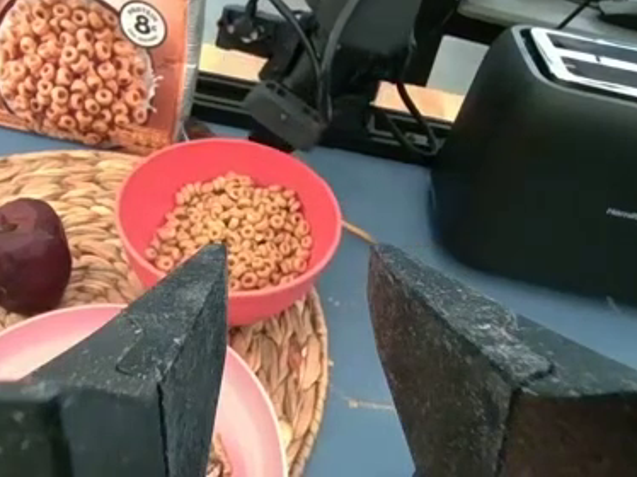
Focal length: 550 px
TCP correction for the pink plate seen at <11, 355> (mm; count right and down as positive) = -153, +151
fingers closest to the dark-red fruit or the coral-red bowl seen at <189, 162> = dark-red fruit
range to the toaster from gripper tips (mm) = 352
